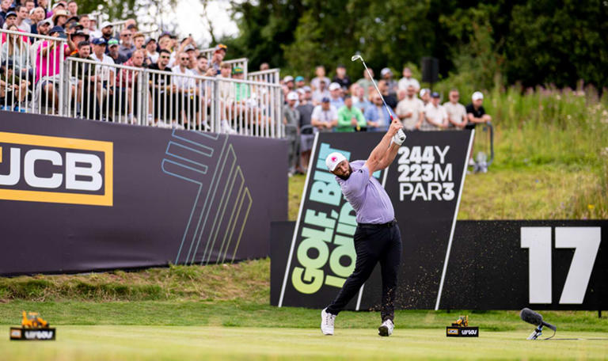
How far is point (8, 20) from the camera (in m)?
15.242
